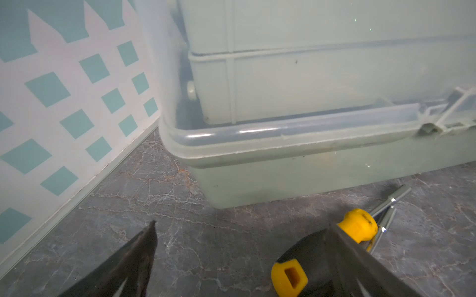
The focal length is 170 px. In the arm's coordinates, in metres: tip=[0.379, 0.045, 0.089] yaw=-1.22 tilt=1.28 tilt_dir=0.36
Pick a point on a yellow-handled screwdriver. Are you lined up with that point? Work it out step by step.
Yellow-handled screwdriver: at (358, 226)
Spot straight below the gripper: (241, 269)
Offset right in the picture ~ 0.103 m
Offset up in the picture ~ 0.025 m
Picture right, in the arm's axes = (cos(yaw), sin(yaw)) = (cos(-1.22), sin(-1.22)) = (0.344, -0.939)
Picture up, in the arm's axes = (-sin(yaw), cos(yaw)) = (0.939, 0.344)
Move = offset right * picture right + offset up * picture up = 0.103 * (0.344, -0.939) + 0.025 * (0.939, 0.344) = (0.059, -0.088) m
Target = tip + move = (0.379, 0.045) + (0.059, -0.088) = (0.438, -0.043) m
Length of the move = sqrt(0.059**2 + (-0.088)**2) = 0.106 m
Lined up (within 0.02 m)? 0.106 >= 0.02, so no
